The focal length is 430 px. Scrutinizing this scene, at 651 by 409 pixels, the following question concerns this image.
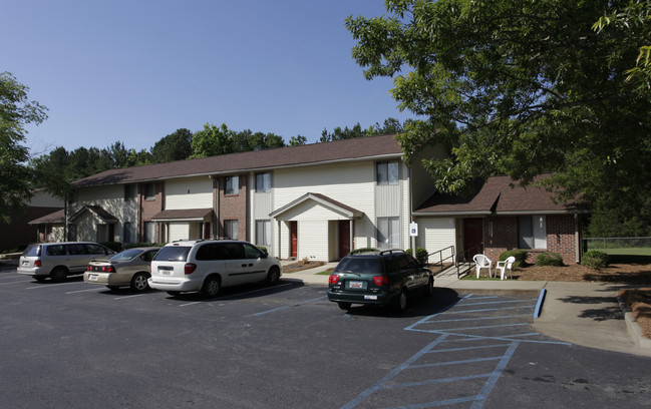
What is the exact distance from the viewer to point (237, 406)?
5.04 m

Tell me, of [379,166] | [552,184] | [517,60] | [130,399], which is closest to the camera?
[130,399]

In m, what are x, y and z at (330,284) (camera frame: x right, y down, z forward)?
(0.13, 2.05, 10.94)

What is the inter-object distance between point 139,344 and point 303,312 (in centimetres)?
422

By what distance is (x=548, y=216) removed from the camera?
19797mm

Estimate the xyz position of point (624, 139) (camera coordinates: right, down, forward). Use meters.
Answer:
(6.46, -1.40, 9.21)

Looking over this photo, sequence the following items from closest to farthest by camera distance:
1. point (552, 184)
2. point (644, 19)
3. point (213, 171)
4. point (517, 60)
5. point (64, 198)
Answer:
point (644, 19)
point (517, 60)
point (552, 184)
point (213, 171)
point (64, 198)

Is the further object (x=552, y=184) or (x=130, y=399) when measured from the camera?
(x=552, y=184)

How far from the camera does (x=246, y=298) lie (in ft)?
43.5

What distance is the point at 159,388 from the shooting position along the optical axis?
5.67m

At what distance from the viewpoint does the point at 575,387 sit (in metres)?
5.58

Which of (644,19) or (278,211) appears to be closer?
(644,19)

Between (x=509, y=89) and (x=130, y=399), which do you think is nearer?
(x=130, y=399)

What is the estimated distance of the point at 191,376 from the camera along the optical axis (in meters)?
6.15

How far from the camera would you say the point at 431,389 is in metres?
5.56

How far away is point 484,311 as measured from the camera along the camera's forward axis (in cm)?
1084

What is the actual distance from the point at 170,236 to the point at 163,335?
22.7 metres

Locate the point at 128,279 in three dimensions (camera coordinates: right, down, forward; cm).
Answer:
(-682, 259, 1479)

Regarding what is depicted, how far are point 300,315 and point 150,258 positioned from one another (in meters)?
7.50

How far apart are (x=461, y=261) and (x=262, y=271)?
35.2 feet

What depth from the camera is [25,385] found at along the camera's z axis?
5.80m

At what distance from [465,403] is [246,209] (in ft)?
75.2

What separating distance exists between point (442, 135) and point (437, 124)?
356 mm
